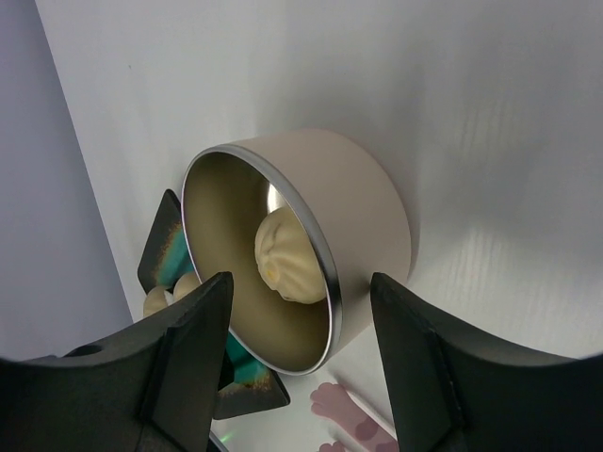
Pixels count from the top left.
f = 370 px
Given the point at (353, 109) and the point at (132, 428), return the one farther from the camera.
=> Probably the point at (353, 109).
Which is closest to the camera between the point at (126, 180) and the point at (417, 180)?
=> The point at (417, 180), by the look of it.
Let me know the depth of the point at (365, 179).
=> Approximately 16.0 centimeters.
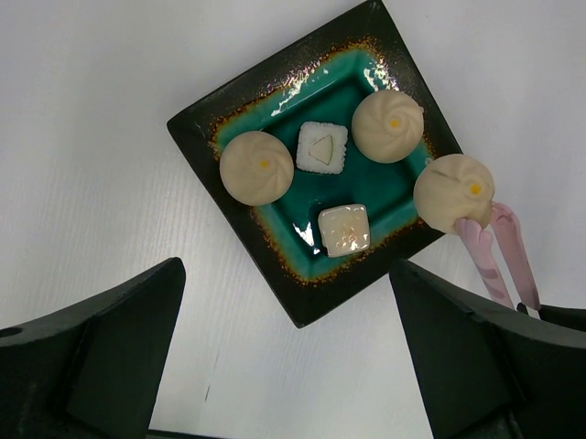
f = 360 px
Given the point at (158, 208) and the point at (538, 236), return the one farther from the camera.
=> Probably the point at (538, 236).
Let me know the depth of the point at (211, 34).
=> Approximately 29.4 centimeters.
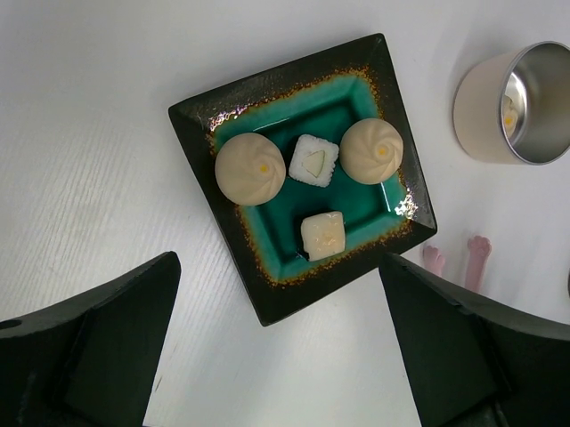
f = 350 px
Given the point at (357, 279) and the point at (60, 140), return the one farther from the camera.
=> Probably the point at (357, 279).
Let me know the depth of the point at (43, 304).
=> Approximately 27.6 centimeters.
